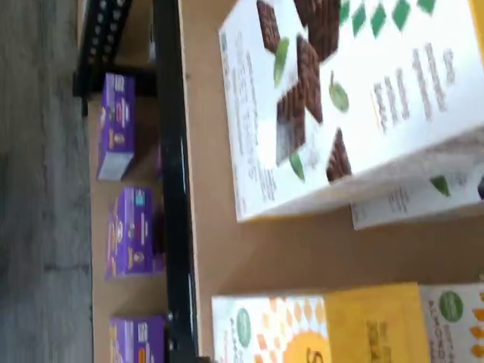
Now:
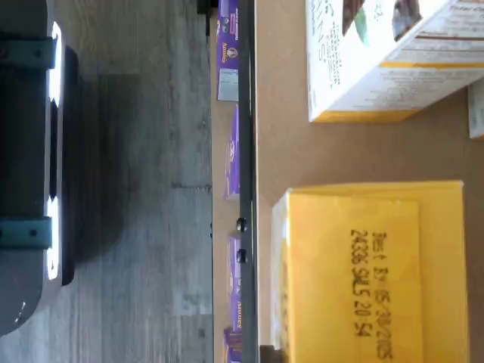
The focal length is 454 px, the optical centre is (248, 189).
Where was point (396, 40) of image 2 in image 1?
[329, 181]
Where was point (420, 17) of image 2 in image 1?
[351, 173]
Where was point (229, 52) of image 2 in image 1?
[116, 138]
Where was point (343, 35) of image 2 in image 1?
[277, 166]
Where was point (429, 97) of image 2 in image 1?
[333, 207]
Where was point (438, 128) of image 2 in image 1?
[331, 223]
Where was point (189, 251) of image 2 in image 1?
[65, 338]
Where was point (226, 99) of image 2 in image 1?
[108, 178]
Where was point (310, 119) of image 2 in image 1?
[238, 219]
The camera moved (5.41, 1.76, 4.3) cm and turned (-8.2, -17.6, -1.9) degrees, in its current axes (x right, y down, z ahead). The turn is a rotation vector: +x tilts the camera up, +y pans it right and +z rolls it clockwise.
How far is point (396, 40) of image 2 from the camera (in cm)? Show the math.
In image 1: (329, 181)
Lens distortion: small
Corrected for the turn = (329, 181) rotated by (8.2, 17.6, 1.9) degrees = (490, 116)
Disparity in x = 490 − 396 = 94 px
Pixels from centre = 490 − 248 = 242 px
Depth = (focal length × move right − pixels from centre × move ahead) / disparity = (454 × 5.41 − 242 × 4.3) / 94 = (2456.14 − 1040.6) / 94 = 1415.54 / 94 = 15.1 cm
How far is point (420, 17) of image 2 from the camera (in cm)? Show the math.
In image 1: (351, 173)
Lens distortion: small
Corrected for the turn = (351, 173) rotated by (8.2, 17.6, 1.9) degrees = (519, 107)
Disparity in x = 519 − 420 = 99 px
Pixels from centre = 519 − 248 = 271 px
Depth = (focal length × move right − pixels from centre × move ahead) / disparity = (454 × 5.41 − 271 × 4.3) / 99 = (2456.14 − 1165.3) / 99 = 1290.84 / 99 = 13.0 cm
